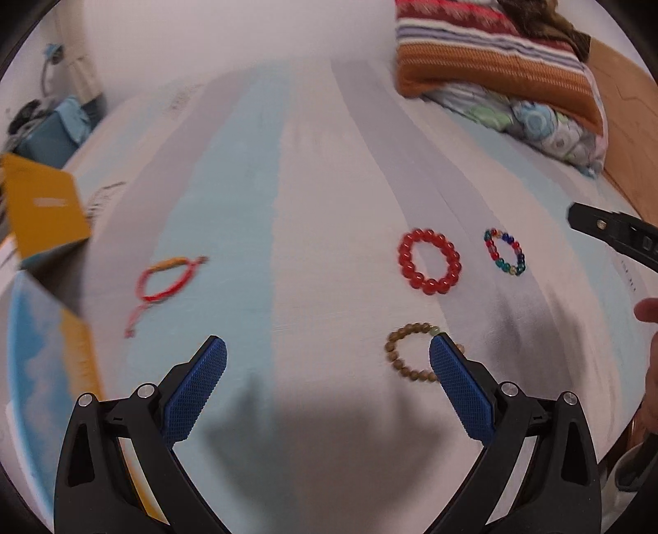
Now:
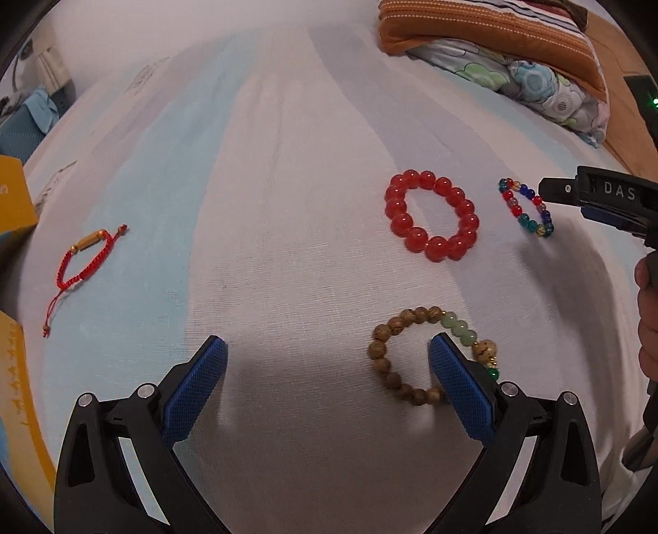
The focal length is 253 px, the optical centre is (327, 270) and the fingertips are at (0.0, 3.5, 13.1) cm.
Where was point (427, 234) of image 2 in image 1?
[424, 277]
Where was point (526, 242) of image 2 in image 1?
[499, 280]
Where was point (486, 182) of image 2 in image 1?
[474, 232]
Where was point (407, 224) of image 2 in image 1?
[411, 269]
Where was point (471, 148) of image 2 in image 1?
[466, 201]
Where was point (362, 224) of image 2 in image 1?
[381, 268]
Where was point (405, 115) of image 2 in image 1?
[416, 172]
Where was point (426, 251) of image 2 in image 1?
[423, 287]
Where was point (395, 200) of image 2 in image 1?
[404, 252]
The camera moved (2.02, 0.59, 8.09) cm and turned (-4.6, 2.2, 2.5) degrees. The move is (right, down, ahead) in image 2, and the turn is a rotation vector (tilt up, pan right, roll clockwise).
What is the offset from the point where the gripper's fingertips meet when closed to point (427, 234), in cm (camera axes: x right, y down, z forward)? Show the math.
Match in image 1: (424, 277)
Lens distortion: too large to triangulate
Depth by eye ≈ 14.1 cm
Right of the camera ≈ 6.0 cm
Down from the camera ≈ -2.1 cm
Offset = (right, down, depth) - fingertips = (6.0, -2.1, 14.1) - (0.0, 3.5, 13.1) = (6.0, -5.6, 1.0) cm
Between the fingers? no
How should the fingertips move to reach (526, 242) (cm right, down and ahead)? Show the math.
Match in image 1: (499, 280)
Lens distortion: too large to triangulate
Depth by eye ≈ 15.2 cm
Right of the camera ≈ 15.6 cm
Down from the camera ≈ -2.1 cm
Offset = (right, down, depth) - fingertips = (15.6, -2.1, 15.2) - (0.0, 3.5, 13.1) = (15.6, -5.6, 2.1) cm
Between the fingers? no
